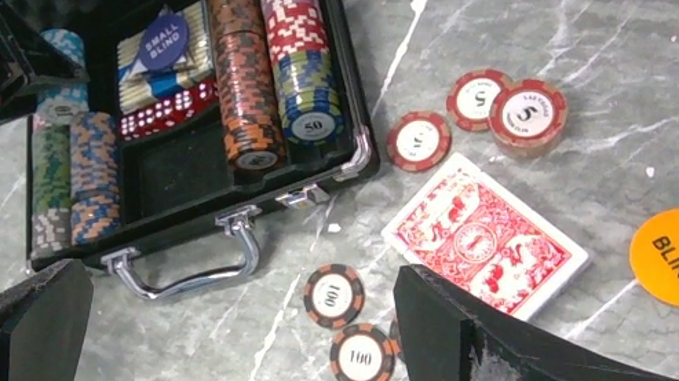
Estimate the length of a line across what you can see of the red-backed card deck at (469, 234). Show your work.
Actual size ≈ 8.9 cm
Edge pixels: (416, 193), (550, 296)
Apparent size = √((550 − 416)² + (296 − 193)²) = 169 px
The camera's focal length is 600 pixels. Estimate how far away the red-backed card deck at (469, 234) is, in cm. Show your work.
Depth = focal length × actual size ÷ apparent size = 600 × 8.9 ÷ 169 = 31.6 cm
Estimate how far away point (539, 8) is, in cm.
35.8
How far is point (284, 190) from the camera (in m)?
0.374
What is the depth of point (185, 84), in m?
0.457
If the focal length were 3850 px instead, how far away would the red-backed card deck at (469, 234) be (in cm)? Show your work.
Depth = focal length × actual size ÷ apparent size = 3850 × 8.9 ÷ 169 = 202.8 cm
